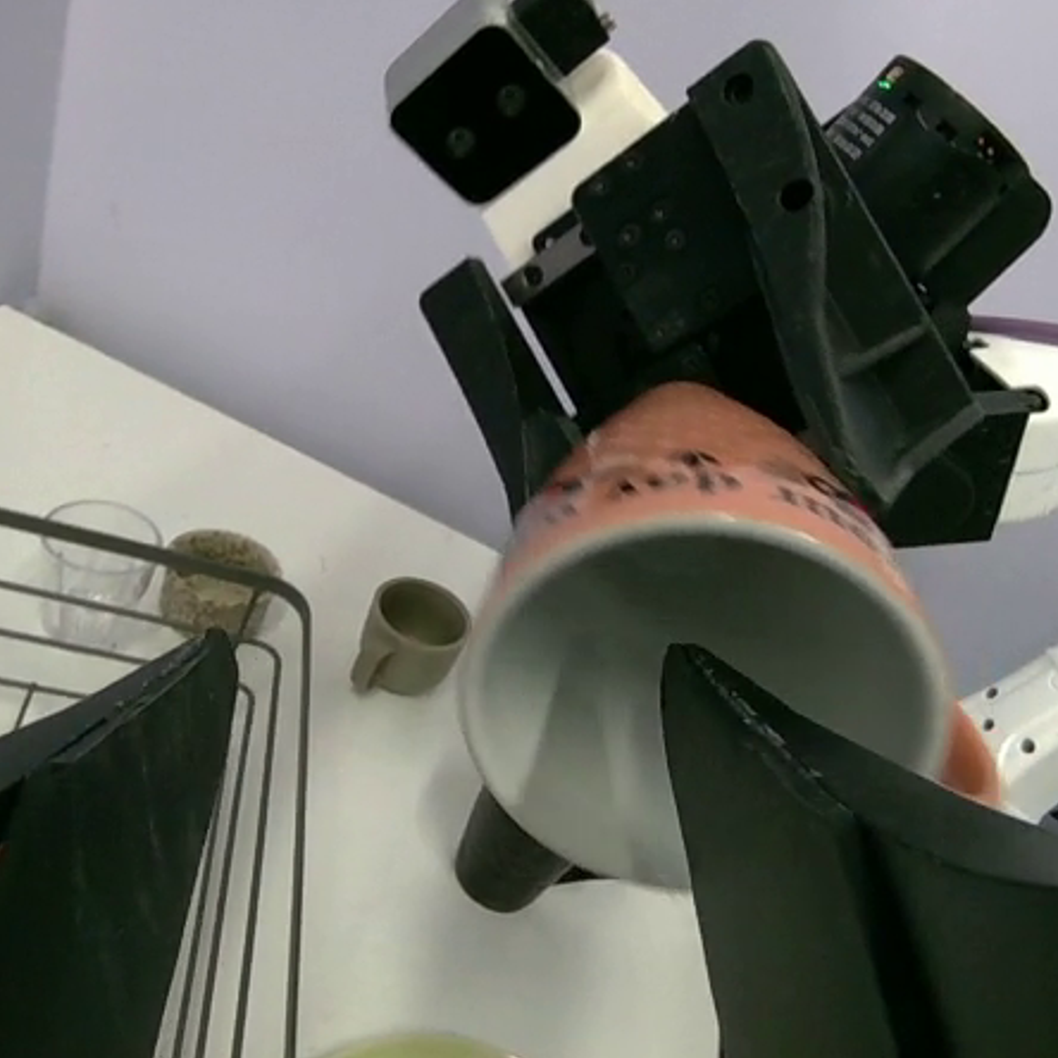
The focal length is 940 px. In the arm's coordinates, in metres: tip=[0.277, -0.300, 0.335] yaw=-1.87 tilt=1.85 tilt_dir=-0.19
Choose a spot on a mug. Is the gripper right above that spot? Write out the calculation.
Mug: at (689, 525)
Where the gripper would land: (445, 660)
Gap right in the image ≈ 0.020 m
Gap up in the image ≈ -0.013 m (as if seen from straight overhead; perspective puts the point's pixel above the landing spot)
Image right, in the arm's axes = (cos(yaw), sin(yaw)) = (cos(-1.87), sin(-1.87)) = (-0.295, -0.956)
Image up, in the arm's axes = (-sin(yaw), cos(yaw)) = (0.956, -0.295)
Move = gap right * image right + gap up * image up = 0.020 * (-0.295, -0.956) + (-0.013) * (0.956, -0.295) = (-0.018, -0.015) m
New position = tip + move = (0.277, -0.300) + (-0.018, -0.015) = (0.259, -0.315) m
Length of the move = sqrt((-0.018)^2 + (-0.015)^2) = 0.023 m
Lined up (within 0.02 m)? 0.023 >= 0.02, so no
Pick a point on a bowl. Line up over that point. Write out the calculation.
Bowl: at (196, 604)
Where the gripper would land: (445, 660)
Gap right in the image ≈ -0.080 m
Gap up in the image ≈ 0.327 m
Image right, in the arm's axes = (cos(yaw), sin(yaw)) = (cos(-1.87), sin(-1.87)) = (-0.295, -0.956)
Image up, in the arm's axes = (-sin(yaw), cos(yaw)) = (0.956, -0.295)
Move = gap right * image right + gap up * image up = -0.080 * (-0.295, -0.956) + 0.327 * (0.956, -0.295) = (0.336, -0.020) m
New position = tip + move = (0.277, -0.300) + (0.336, -0.020) = (0.613, -0.320) m
Length of the move = sqrt(0.336^2 + (-0.020)^2) = 0.337 m
Lined up before the move (within 0.02 m)? 0.337 >= 0.02, so no
